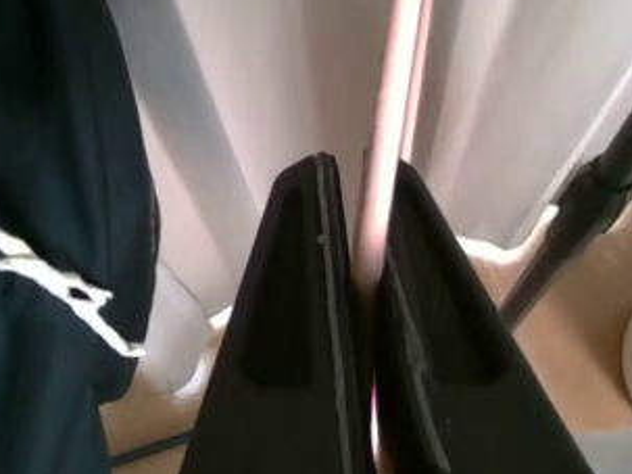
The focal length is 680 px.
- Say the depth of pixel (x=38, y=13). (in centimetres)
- 30.5 cm
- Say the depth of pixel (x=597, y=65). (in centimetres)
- 82.0 cm
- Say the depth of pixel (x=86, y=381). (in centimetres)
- 41.1 cm
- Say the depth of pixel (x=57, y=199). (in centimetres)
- 33.2 cm
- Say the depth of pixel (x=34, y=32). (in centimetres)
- 30.9 cm
